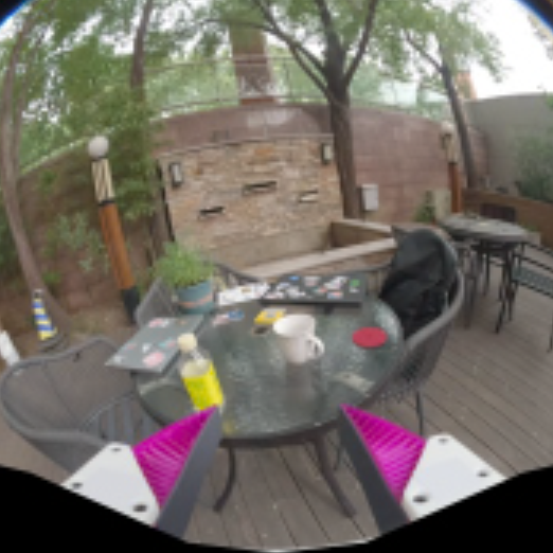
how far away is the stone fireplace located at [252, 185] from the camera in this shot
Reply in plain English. Relative to the camera, the stone fireplace located at [252, 185] sits at a depth of 380 cm.
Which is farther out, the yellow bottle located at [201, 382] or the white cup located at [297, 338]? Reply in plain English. As for the yellow bottle located at [201, 382] and the white cup located at [297, 338], the farther away is the white cup.
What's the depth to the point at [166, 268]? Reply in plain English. In this image, the depth of the point at [166, 268] is roughly 95 cm.
